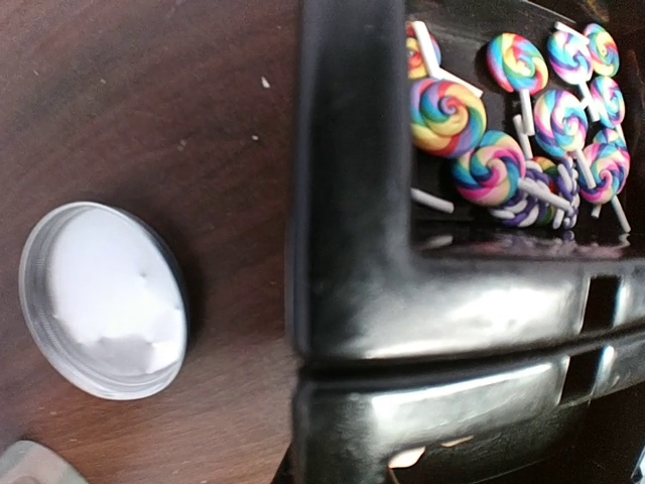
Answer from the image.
Question: Camera distance of point (277, 401)?
Answer: 14 centimeters

Question: depth of point (439, 208)
Answer: 11 centimeters

Question: I'd like the distance from the camera to point (424, 57).
Answer: 9 centimeters

Question: Is point (498, 455) nearer the camera than point (517, 25), or is it the reverse?
Answer: point (517, 25)

Question: At what distance from the camera does point (596, 70) appear?
Answer: 11 centimeters

Question: how far between point (277, 401) and point (439, 208)
Answer: 11 centimeters

Question: Give me the depth of point (161, 63).
Answer: 11 centimeters

Question: Can you estimate how far point (517, 25) is from point (161, 63)?
Answer: 15 centimeters

